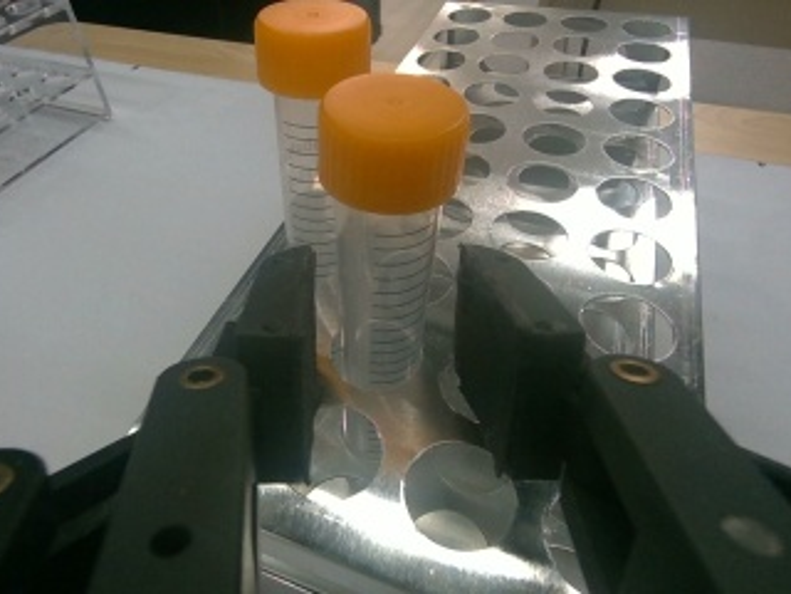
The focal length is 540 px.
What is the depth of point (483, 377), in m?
0.085
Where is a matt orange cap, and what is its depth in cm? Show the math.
Pixel: (310, 30)
Edge pixels: (255, 49), (369, 49)
Apparent span = 369 - 255 = 114 px
Physical span ≈ 2.0 cm
Distance from the camera = focal length × physical span / apparent span = 540 × 2.0 / 114 = 9.5 cm
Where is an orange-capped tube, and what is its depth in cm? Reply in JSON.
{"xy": [394, 117], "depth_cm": 7.0}
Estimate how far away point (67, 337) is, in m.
0.217
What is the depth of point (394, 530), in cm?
8.7
